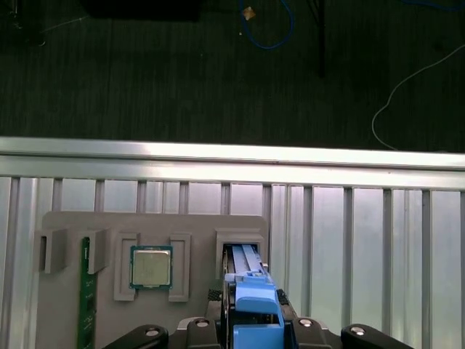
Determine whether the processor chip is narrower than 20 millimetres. no
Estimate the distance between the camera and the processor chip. 247 millimetres
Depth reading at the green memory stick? 242 millimetres
